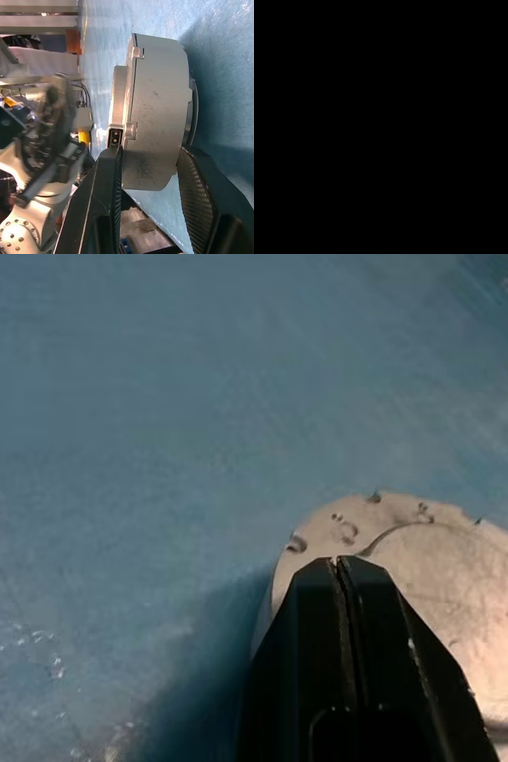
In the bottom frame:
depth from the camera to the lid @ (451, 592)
The lid @ (451, 592) has a depth from the camera of 10.8 centimetres.
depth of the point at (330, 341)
The point at (330, 341) has a depth from the camera of 27.2 centimetres.
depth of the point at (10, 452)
The point at (10, 452) has a depth from the camera of 14.8 centimetres.
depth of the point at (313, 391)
The point at (313, 391) has a depth from the camera of 23.7 centimetres.
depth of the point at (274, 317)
The point at (274, 317) has a depth from the camera of 25.8 centimetres.
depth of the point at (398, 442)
The point at (398, 442) has a depth from the camera of 24.8 centimetres.
